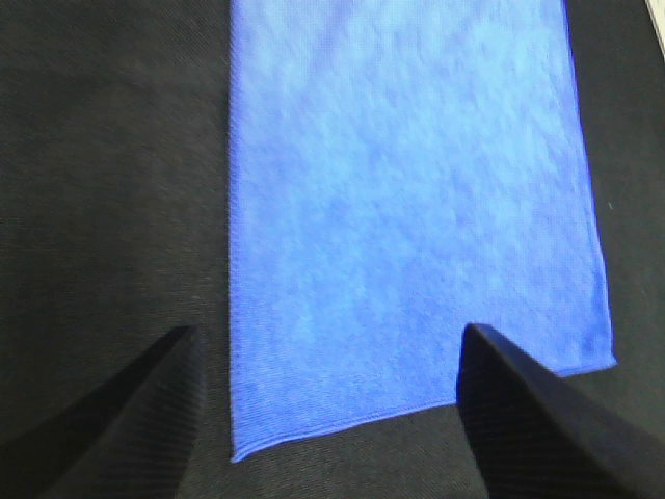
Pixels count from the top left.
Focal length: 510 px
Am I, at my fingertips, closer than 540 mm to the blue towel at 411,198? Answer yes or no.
Yes.
